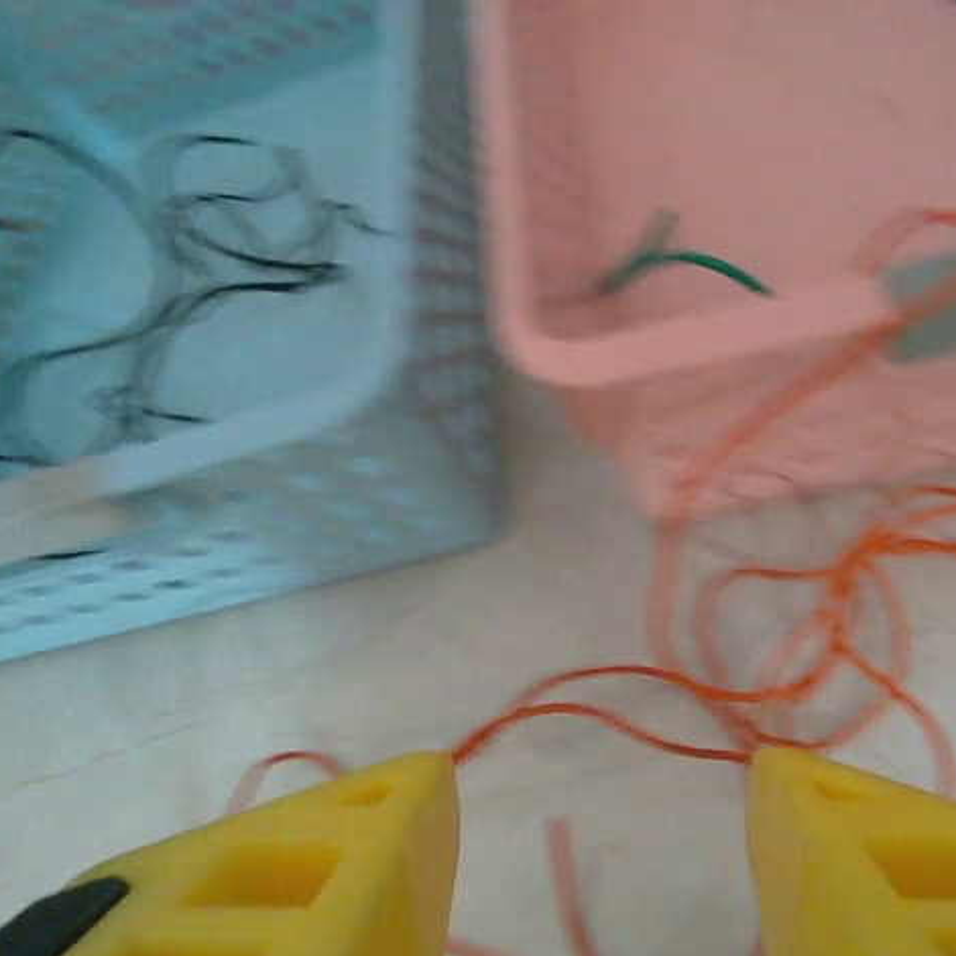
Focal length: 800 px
Would a move to the left bring the gripper in line with the blue basket near x=342, y=456?
A: Yes
B: No
A
Work out how much the end effector should move sideways and vertically to point at the pink basket near x=786, y=123.
A: right 0.064 m; down 0.065 m
B: left 0.064 m; down 0.065 m
C: left 0.064 m; up 0.065 m
D: right 0.064 m; up 0.065 m
D
What's the depth of the blue basket near x=342, y=456 in this frame?
A: 0.350 m
B: 0.169 m
C: 0.722 m
D: 0.082 m
B
How far does the hand have to reach forward to get level with the pink basket near x=786, y=123?
A: 0.140 m
B: 0.377 m
C: 0.230 m
D: 0.619 m
C
